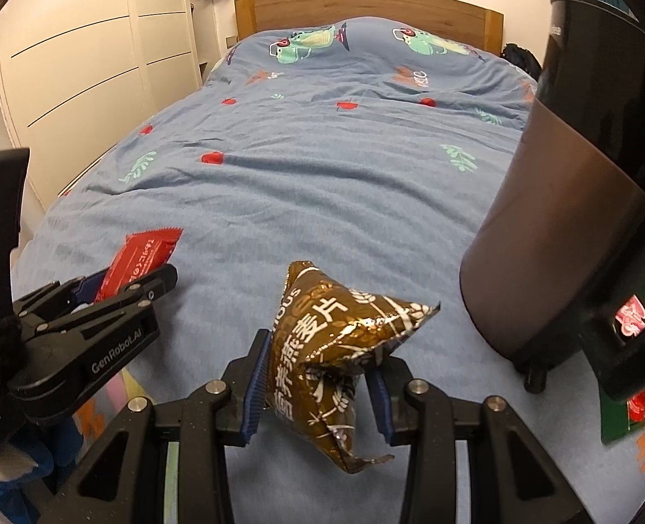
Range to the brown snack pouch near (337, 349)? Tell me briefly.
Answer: The brown snack pouch near (337, 349) has a depth from the camera of 8.2cm.
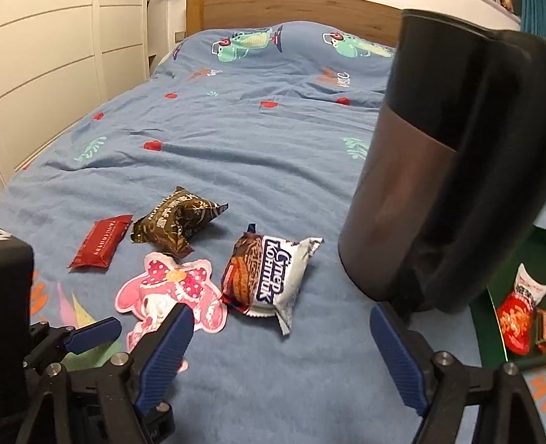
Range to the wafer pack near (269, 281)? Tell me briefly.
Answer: The wafer pack near (269, 281) has a depth from the camera of 19.0cm.
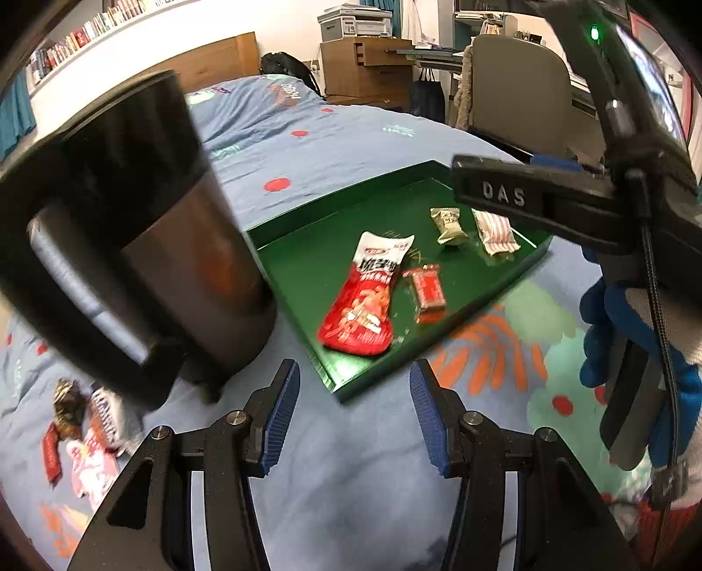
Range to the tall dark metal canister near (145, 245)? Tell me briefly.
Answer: The tall dark metal canister near (145, 245) has a depth from the camera of 11.4cm.
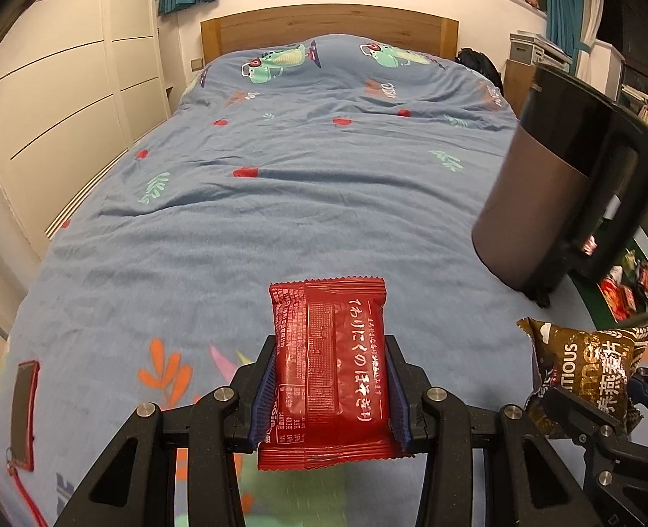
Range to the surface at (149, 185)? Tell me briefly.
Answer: The surface at (149, 185) has a depth from the camera of 42.7cm.
